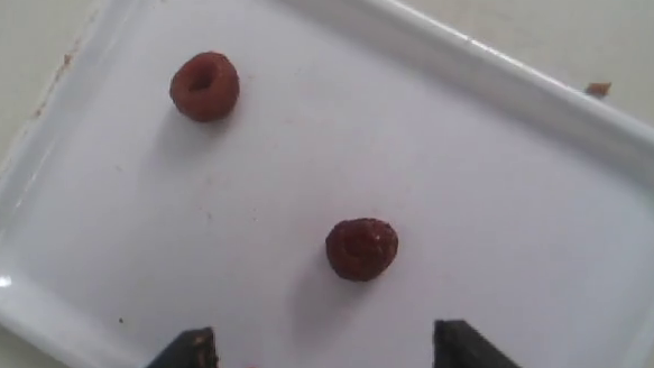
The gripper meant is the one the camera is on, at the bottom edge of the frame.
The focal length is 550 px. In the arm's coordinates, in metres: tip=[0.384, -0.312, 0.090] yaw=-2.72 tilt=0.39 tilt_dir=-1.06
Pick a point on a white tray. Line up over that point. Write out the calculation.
White tray: at (132, 223)
Going straight down, the gripper lands at: (327, 303)
Gap right in the picture ≈ -0.084 m
Gap up in the picture ≈ 0.032 m
Picture right, in the arm's axes = (cos(yaw), sin(yaw)) = (cos(-2.72), sin(-2.72)) = (-0.912, -0.409)
Picture up, in the arm's axes = (-sin(yaw), cos(yaw)) = (0.409, -0.912)
Move = gap right · picture right + gap up · picture up = -0.084 · (-0.912, -0.409) + 0.032 · (0.409, -0.912) = (0.090, 0.005) m
New position = tip + move = (0.384, -0.312) + (0.090, 0.005) = (0.474, -0.307) m
Length of the move = √(0.090² + 0.005²) = 0.090 m
Lined up to begin with (within 0.02 m)? 0.090 ≥ 0.02, so no
